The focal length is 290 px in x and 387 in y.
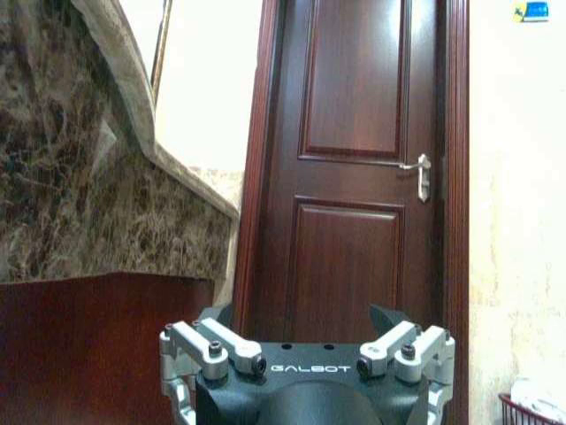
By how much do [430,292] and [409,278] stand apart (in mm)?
79

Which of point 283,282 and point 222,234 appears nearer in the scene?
point 222,234

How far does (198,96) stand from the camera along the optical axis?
4.122 ft

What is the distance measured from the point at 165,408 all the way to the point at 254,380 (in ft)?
2.755

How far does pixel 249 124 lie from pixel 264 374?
1093mm

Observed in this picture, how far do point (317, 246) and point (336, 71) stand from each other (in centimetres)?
58.9

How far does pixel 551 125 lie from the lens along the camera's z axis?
101.6 centimetres

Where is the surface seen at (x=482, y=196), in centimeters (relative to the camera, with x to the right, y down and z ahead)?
(68.3, -5.7, 101.0)

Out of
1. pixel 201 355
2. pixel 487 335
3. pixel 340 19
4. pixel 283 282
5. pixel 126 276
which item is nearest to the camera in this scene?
pixel 201 355

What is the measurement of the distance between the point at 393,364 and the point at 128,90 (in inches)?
15.36

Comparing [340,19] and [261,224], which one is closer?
[261,224]

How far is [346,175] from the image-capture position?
119.4 cm

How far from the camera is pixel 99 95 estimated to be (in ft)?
1.084

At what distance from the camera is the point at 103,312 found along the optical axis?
0.565 meters

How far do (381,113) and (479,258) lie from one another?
55.6 centimetres

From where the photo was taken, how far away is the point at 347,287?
1.134 meters

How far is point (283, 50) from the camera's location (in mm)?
1308

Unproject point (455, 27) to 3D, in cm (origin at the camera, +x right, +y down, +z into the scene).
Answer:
(63.9, -54.7, 109.4)

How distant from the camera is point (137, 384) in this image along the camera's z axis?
693 millimetres

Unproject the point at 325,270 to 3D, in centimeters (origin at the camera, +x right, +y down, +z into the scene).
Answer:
(14.7, 16.0, 115.5)

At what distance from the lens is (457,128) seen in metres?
1.040

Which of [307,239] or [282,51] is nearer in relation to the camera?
[307,239]

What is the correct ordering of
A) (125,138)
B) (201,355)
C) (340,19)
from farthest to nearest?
(340,19) → (125,138) → (201,355)
